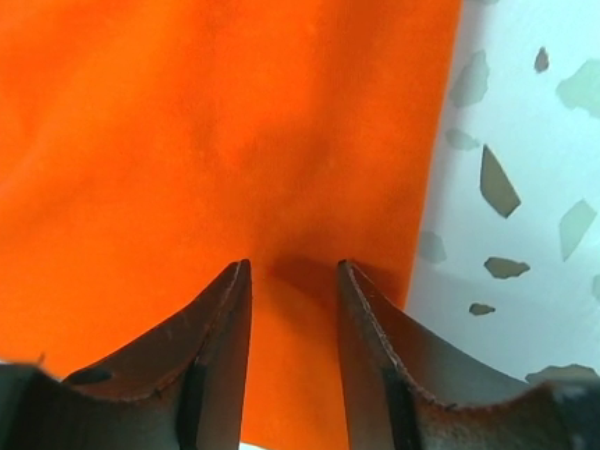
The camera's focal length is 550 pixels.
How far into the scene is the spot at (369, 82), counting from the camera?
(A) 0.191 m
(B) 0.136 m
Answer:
B
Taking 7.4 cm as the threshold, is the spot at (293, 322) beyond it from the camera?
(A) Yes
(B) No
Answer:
A
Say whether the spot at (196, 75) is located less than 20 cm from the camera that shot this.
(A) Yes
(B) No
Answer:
A
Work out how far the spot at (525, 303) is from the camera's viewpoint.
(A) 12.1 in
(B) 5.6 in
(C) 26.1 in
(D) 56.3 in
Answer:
B
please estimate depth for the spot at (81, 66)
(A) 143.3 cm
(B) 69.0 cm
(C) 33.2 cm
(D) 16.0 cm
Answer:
D
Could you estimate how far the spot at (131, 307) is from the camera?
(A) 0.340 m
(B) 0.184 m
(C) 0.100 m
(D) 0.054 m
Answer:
B
